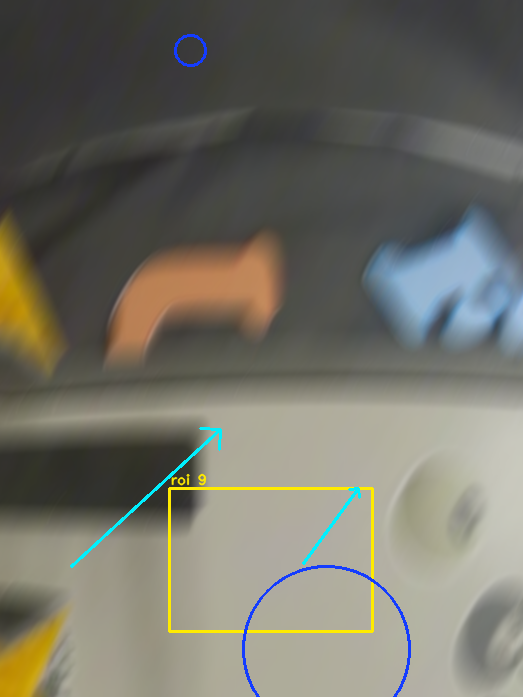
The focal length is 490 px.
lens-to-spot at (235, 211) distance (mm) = 914
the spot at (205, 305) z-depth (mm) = 834
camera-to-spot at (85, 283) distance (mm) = 847
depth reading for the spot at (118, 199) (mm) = 923
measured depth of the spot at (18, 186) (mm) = 952
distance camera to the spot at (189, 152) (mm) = 965
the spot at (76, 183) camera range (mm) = 944
